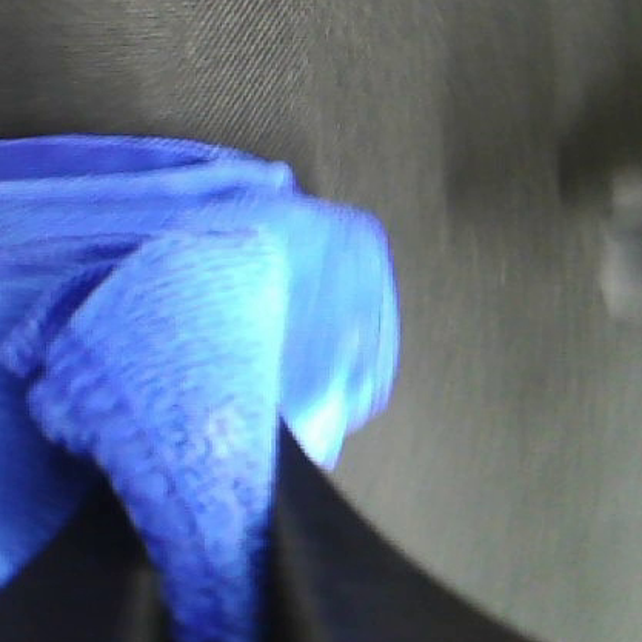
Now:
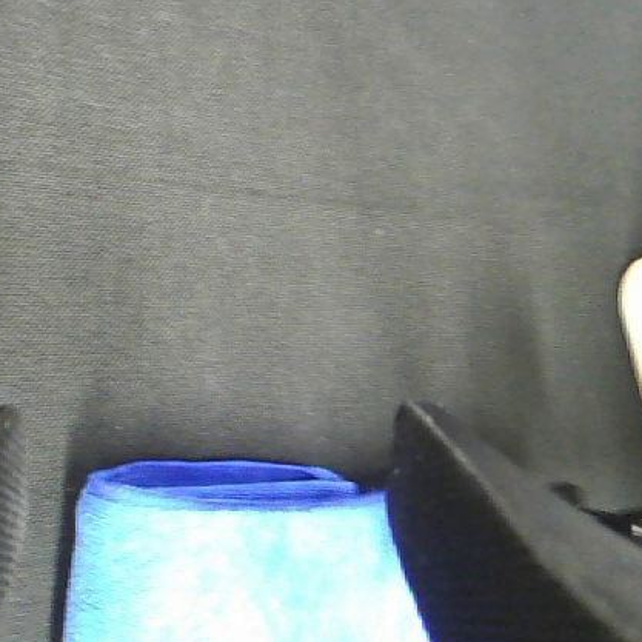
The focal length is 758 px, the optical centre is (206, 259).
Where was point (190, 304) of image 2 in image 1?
out of view
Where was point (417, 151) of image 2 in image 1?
out of view
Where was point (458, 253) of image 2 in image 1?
out of view
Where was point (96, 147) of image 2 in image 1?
out of view
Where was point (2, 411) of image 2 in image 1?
on the gripper
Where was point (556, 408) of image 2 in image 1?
[592, 64]
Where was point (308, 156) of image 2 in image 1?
out of view
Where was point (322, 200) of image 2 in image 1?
out of view
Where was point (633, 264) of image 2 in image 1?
out of view
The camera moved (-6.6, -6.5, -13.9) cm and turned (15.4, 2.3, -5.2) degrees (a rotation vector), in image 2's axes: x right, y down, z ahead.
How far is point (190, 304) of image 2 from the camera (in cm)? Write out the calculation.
In image 1: out of view, so can't triangulate
Estimated depth ≈ 32.1 cm
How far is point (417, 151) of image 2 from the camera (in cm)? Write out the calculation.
In image 1: out of view, so can't triangulate
Estimated depth ≈ 40.2 cm
